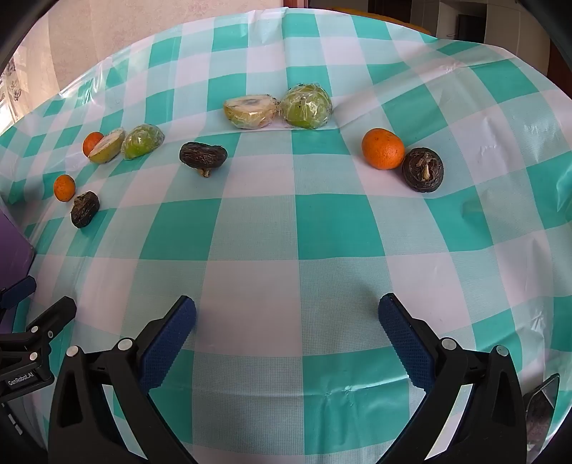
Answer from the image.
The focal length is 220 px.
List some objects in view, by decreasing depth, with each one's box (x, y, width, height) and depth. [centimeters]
- plastic-wrapped green fruit: [280, 84, 53, 45]; 20.8 cm
- plastic-wrapped green fruit: [121, 124, 43, 36]; 20.8 cm
- plastic-wrapped halved fruit: [223, 95, 56, 34]; 20.3 cm
- orange fruit: [361, 128, 44, 42]; 16.9 cm
- dried brown mushroom: [179, 142, 49, 35]; 16.5 cm
- dried brown mushroom: [402, 148, 42, 45]; 15.3 cm

